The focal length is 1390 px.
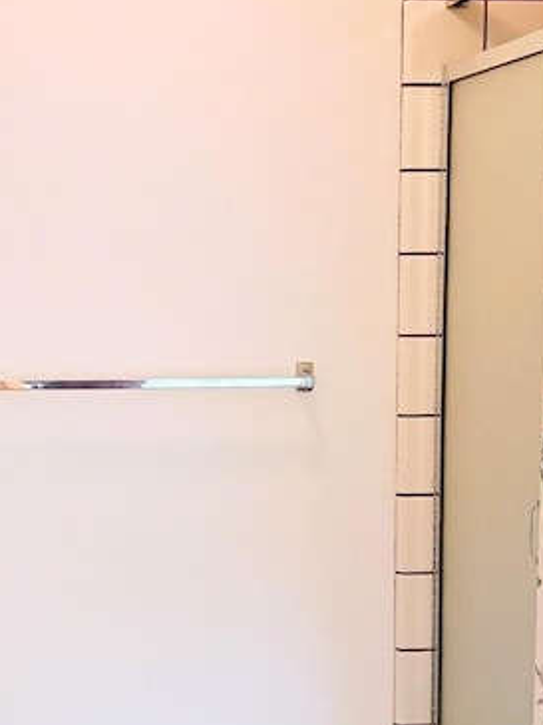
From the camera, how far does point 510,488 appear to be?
2295mm

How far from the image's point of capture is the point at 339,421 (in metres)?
2.67

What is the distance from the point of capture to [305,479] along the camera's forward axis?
2671mm

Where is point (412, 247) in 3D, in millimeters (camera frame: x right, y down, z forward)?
(268, -216, 2655)

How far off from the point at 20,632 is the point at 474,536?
87 cm

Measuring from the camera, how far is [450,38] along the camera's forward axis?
8.59ft

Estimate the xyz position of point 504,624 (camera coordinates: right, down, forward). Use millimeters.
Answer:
(389, 438, 2316)

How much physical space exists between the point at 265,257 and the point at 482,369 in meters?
0.47

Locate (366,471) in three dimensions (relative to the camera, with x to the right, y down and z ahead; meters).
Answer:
(0.18, 0.21, 2.69)

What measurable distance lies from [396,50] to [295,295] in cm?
49

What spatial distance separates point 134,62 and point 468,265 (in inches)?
28.0

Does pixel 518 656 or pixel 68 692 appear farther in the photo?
pixel 68 692

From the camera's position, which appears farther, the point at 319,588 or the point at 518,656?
the point at 319,588

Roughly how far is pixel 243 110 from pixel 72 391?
2.00ft

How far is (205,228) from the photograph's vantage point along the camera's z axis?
8.56ft

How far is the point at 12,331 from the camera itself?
257cm

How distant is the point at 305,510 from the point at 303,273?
0.45 m

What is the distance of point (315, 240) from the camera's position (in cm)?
264

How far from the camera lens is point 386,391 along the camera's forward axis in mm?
2687

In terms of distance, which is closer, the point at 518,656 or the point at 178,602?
the point at 518,656

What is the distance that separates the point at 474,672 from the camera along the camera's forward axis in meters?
2.49
